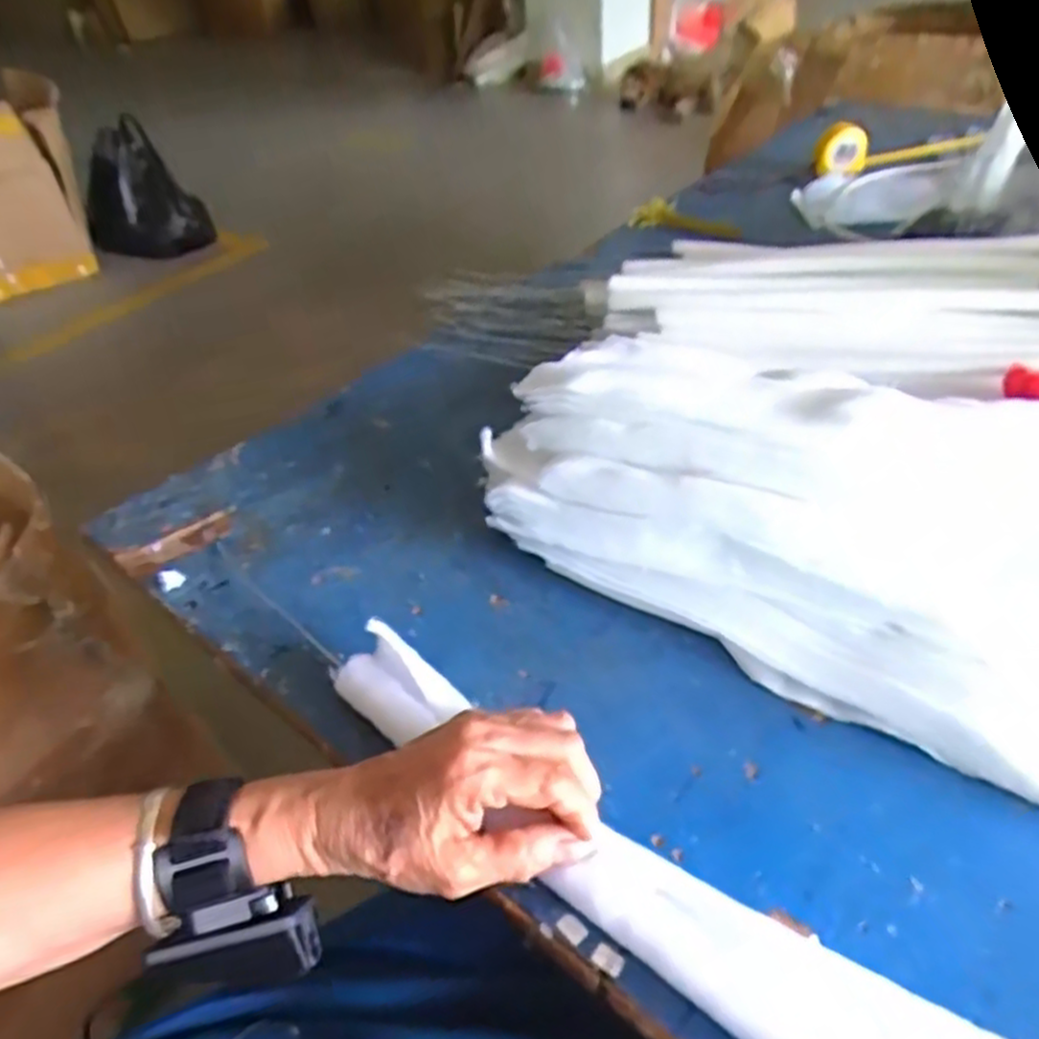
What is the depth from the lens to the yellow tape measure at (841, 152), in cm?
88.3
